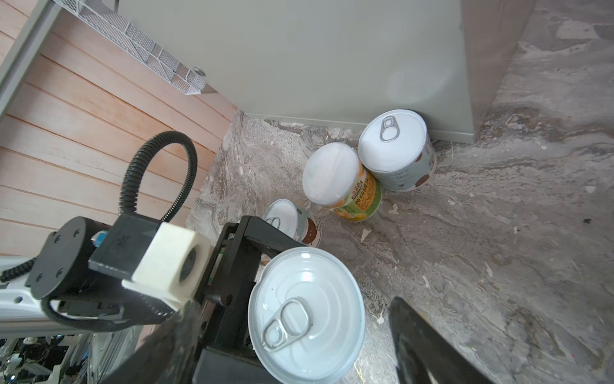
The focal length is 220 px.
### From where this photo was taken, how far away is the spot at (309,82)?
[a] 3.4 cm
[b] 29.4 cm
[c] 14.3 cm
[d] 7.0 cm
b

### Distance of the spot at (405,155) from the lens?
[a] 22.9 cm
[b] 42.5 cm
a

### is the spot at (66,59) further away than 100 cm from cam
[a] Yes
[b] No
b

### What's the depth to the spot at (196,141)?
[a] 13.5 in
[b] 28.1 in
b

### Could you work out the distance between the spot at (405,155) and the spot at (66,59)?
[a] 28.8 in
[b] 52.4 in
a

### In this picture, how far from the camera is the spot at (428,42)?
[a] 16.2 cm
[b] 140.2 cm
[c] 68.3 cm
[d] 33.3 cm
a

